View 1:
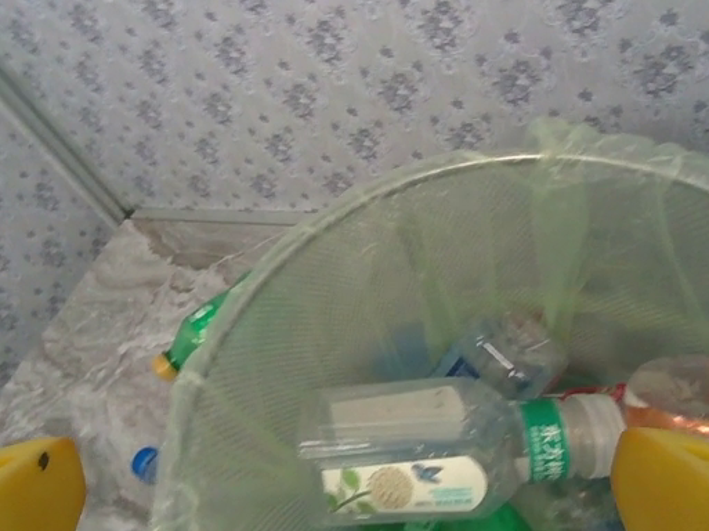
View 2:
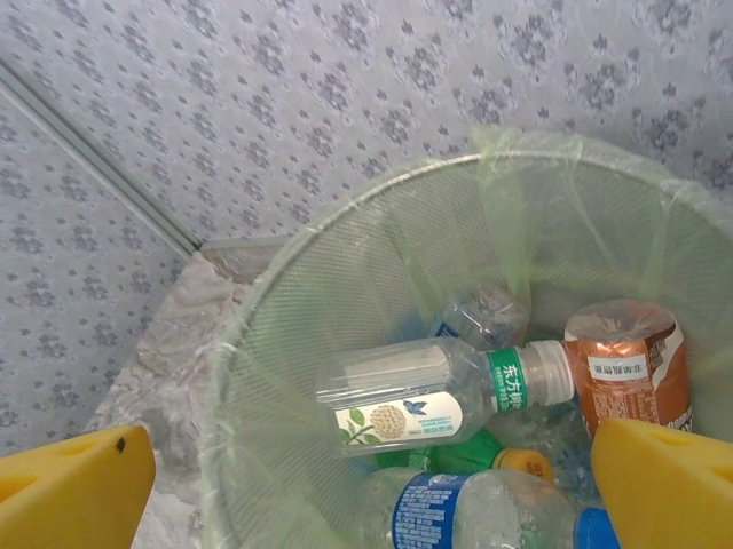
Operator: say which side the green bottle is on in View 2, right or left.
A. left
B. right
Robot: B. right
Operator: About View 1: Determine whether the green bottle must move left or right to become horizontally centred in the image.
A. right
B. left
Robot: A. right
